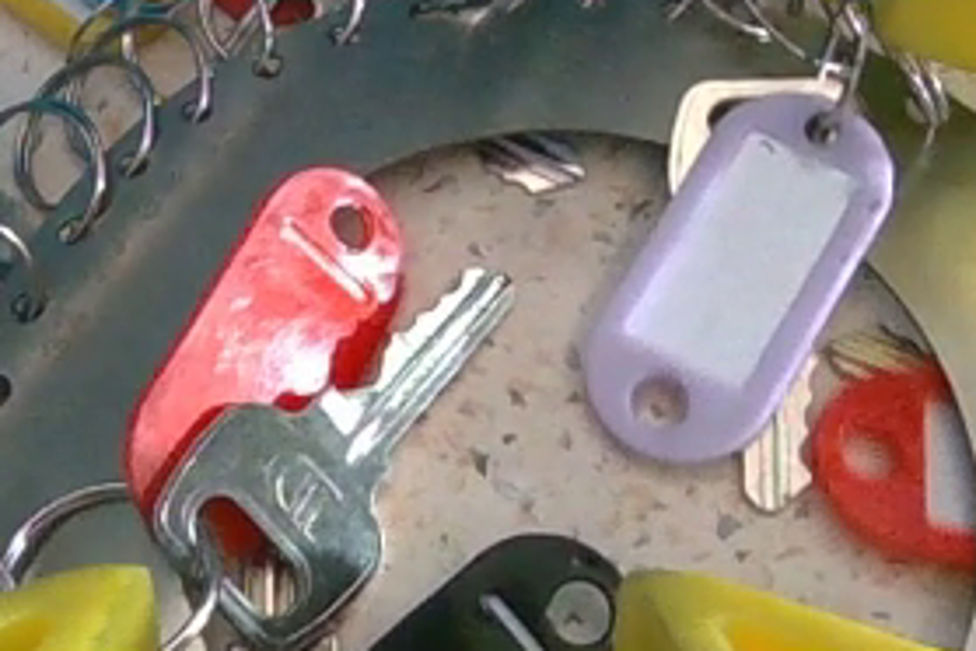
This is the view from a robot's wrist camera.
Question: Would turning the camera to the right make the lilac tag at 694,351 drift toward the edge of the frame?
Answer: no

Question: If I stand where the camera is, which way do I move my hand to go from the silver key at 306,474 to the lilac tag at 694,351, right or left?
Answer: right

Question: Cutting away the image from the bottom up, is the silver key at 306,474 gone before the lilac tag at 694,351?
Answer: yes

